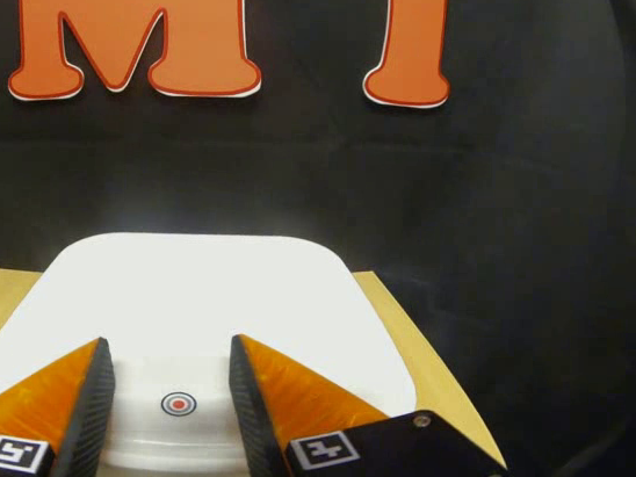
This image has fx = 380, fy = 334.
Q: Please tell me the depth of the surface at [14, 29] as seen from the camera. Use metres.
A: 0.28 m
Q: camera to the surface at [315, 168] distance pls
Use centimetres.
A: 54 cm
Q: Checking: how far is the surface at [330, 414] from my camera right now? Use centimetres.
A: 10 cm
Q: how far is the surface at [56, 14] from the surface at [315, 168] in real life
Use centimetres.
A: 44 cm
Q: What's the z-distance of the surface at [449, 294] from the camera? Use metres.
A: 0.84 m
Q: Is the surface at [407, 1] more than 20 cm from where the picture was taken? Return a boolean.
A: true
